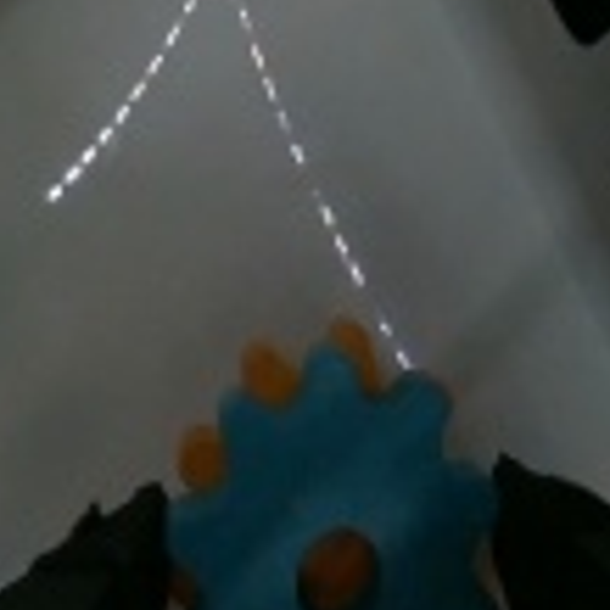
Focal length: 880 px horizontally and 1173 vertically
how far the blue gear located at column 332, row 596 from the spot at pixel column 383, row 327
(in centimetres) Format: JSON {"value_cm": 4.8}
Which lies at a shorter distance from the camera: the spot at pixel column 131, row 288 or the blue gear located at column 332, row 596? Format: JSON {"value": "blue gear located at column 332, row 596"}
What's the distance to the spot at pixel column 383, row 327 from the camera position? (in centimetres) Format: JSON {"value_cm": 16.5}
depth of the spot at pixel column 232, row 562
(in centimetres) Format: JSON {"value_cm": 12.4}
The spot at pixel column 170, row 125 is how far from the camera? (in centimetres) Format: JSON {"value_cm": 16.6}
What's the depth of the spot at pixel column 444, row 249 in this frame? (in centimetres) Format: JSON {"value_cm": 16.6}
